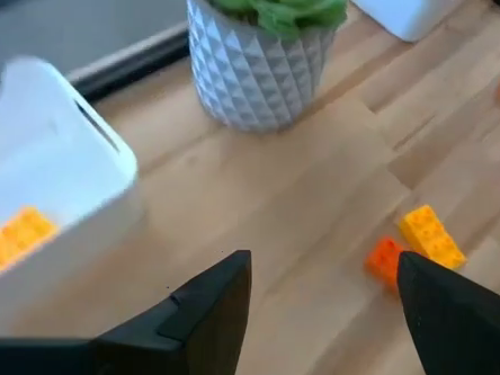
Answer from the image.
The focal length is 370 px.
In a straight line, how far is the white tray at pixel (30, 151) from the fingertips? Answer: 334 millimeters
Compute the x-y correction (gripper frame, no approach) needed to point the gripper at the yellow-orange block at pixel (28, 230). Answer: 215 millimeters to the left and 56 millimeters down
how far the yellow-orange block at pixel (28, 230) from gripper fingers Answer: 271 millimeters
